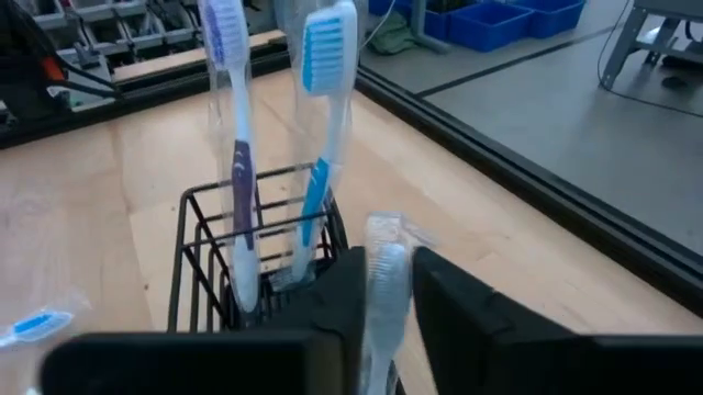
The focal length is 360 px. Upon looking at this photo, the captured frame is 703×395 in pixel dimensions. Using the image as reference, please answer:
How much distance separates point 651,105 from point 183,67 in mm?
2534

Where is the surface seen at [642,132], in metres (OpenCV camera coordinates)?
(1.533, -0.355, 1.855)

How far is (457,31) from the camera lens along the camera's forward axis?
275.5 cm

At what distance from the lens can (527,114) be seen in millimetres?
2039

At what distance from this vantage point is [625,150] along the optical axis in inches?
68.68

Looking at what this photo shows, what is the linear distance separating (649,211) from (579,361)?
1843mm

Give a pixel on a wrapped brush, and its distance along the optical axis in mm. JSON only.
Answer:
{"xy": [386, 281], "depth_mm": 101}

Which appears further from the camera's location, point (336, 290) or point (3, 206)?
point (3, 206)

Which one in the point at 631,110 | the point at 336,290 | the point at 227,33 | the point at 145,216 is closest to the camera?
the point at 336,290

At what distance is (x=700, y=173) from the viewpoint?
5.226 feet

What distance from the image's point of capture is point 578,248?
26.6 centimetres

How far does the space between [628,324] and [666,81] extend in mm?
2867

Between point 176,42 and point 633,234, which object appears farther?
point 176,42

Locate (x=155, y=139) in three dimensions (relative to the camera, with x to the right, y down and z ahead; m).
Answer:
(-0.231, -0.069, 0.412)

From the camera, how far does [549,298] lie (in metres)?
0.237

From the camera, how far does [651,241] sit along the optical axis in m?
0.248

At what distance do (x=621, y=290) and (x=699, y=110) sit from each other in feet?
8.393

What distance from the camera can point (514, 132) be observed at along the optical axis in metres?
1.912
